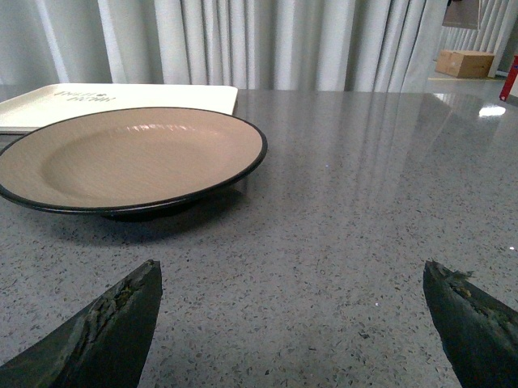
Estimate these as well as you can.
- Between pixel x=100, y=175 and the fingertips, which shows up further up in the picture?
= pixel x=100, y=175
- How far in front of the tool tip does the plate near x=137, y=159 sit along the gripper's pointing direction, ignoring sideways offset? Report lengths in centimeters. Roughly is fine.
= 22
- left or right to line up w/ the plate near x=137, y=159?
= left
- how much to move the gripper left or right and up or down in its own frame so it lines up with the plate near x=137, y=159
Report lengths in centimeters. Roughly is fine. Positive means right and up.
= (-13, -6)
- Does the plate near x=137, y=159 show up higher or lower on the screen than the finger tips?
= higher
